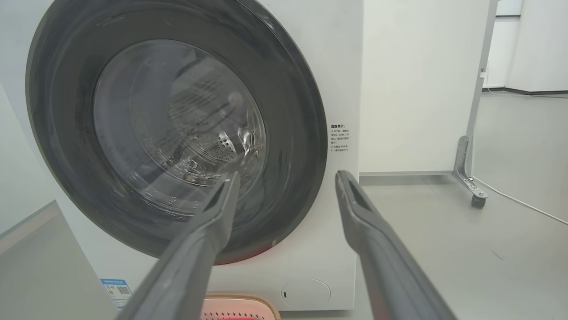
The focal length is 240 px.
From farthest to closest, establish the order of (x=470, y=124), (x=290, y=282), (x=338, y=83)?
1. (x=470, y=124)
2. (x=290, y=282)
3. (x=338, y=83)

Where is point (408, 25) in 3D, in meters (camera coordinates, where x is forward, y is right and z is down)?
(0.804, 0.414, -0.447)

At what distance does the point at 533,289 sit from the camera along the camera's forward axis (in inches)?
20.72

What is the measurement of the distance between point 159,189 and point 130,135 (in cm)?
10.9

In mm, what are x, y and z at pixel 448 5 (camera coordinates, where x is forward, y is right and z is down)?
(769, 531, -502)

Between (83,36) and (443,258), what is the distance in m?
0.930

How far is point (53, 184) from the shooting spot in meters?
0.471

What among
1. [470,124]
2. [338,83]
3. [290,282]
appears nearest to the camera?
[338,83]

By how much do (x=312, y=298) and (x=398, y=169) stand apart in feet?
2.265

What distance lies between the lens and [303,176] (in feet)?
1.316

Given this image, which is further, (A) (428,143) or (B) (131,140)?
(A) (428,143)

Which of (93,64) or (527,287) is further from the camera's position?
(527,287)

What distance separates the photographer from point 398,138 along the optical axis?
37.81 inches

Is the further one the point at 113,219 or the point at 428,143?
the point at 428,143

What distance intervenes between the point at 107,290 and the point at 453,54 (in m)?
1.247

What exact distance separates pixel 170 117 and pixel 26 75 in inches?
8.26

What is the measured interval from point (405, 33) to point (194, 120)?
0.766 metres

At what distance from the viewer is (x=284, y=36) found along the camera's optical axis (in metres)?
0.332

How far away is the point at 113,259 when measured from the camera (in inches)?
20.95

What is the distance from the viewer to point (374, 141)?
97.3cm

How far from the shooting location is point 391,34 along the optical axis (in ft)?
2.683

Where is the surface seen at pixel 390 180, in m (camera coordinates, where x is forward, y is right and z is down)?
(1.115, 0.501, 0.097)

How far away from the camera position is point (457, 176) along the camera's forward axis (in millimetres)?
982
